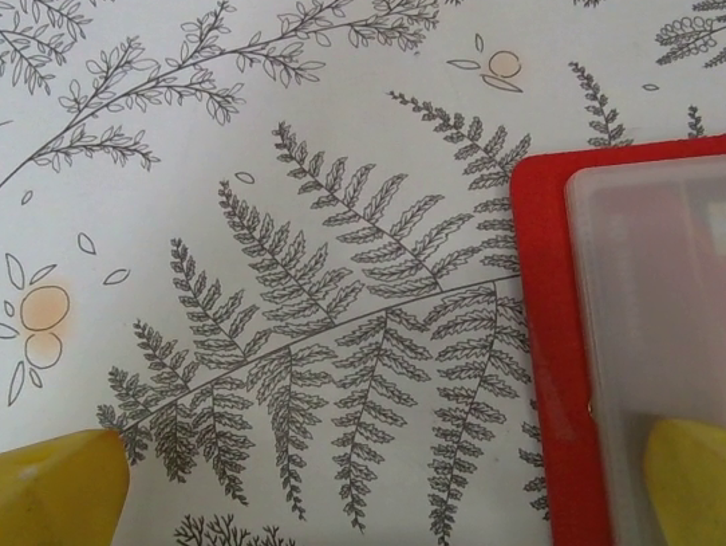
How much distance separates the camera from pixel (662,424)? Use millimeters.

Pixel (662,424) sits about 88mm away.

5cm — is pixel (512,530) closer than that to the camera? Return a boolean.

false

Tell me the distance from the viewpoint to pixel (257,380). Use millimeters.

Roughly 117mm.

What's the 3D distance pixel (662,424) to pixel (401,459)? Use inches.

Roughly 2.0in.

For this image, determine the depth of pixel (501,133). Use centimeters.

The camera is 12.0cm from pixel (501,133).

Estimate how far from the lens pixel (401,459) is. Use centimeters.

I'd say 11.0cm.

